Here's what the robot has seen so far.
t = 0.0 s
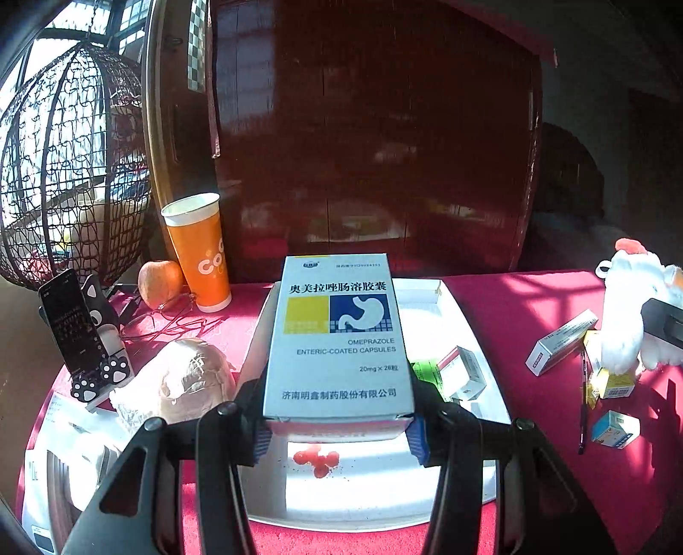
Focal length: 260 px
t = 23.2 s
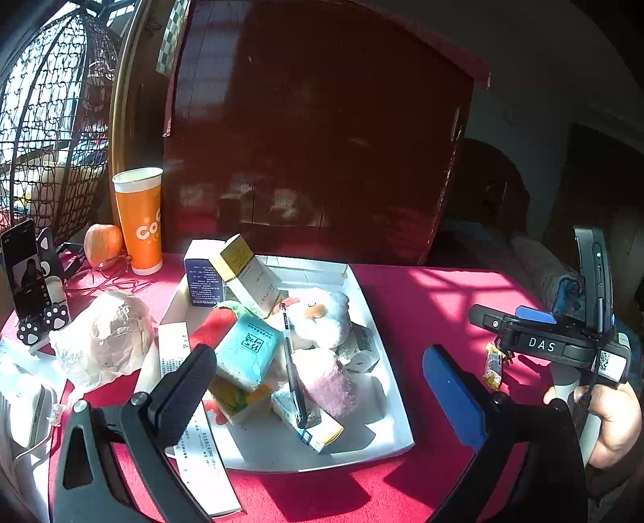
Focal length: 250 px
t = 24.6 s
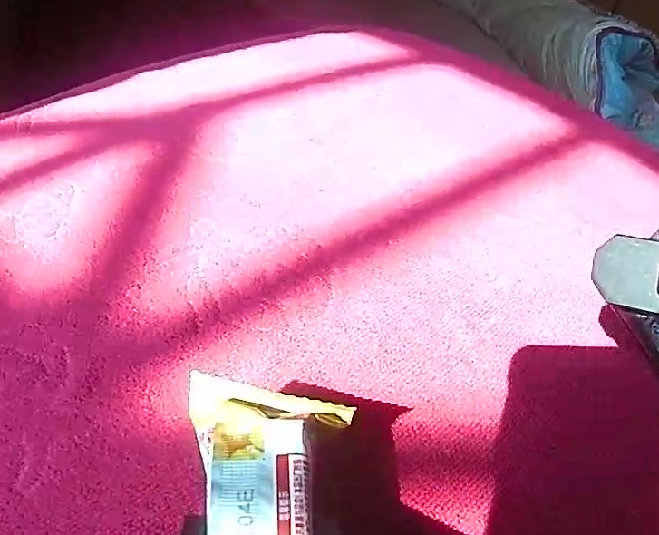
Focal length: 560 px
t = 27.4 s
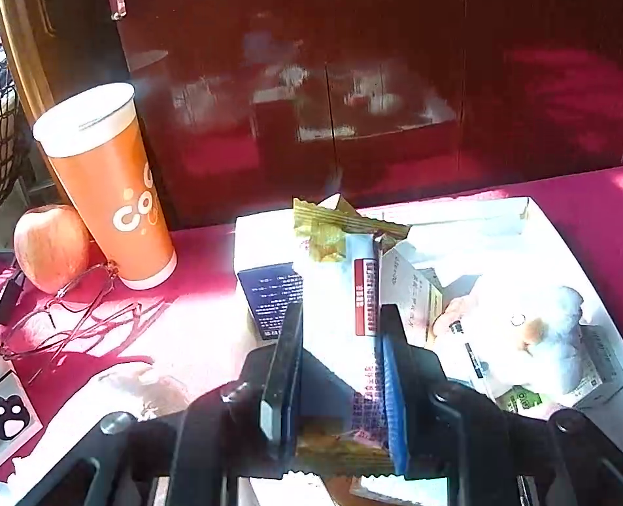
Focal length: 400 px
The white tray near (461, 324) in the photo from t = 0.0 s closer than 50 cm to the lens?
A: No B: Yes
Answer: B
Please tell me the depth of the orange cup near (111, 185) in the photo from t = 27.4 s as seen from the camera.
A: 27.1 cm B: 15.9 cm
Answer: A
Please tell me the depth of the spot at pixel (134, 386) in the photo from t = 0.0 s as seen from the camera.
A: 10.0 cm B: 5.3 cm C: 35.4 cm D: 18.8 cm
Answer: D
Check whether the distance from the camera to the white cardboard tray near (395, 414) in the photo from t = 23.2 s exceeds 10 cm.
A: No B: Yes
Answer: B
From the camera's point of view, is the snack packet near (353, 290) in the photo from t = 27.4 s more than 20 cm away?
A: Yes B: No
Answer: B
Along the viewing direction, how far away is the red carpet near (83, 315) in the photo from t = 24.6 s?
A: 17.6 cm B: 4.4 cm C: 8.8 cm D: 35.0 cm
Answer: A
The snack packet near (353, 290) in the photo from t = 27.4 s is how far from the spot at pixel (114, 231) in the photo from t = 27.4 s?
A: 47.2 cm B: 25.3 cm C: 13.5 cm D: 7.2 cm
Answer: B
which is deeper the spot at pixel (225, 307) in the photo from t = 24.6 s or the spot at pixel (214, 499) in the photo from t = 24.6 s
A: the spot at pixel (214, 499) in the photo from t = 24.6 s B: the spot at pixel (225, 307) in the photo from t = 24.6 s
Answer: B
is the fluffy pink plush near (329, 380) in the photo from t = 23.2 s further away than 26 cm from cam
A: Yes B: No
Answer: B
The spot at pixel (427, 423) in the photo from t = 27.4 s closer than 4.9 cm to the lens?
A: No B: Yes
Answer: A
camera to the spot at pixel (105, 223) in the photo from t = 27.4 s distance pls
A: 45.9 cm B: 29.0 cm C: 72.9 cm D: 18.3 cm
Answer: B
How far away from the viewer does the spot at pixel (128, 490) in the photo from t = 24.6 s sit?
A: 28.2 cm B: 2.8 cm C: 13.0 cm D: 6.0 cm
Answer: C
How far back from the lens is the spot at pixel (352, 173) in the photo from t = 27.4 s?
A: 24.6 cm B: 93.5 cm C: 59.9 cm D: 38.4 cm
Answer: D
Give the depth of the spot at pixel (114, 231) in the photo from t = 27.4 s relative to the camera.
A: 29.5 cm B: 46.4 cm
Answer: A
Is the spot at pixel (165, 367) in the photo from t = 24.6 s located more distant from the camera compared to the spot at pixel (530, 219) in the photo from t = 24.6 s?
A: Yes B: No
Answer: B
